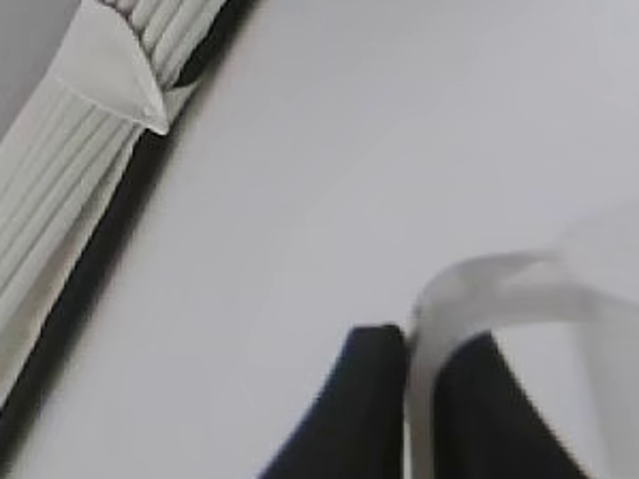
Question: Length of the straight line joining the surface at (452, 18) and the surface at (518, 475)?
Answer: 792mm

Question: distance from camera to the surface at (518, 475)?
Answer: 90mm

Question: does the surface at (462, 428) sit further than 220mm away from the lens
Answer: no

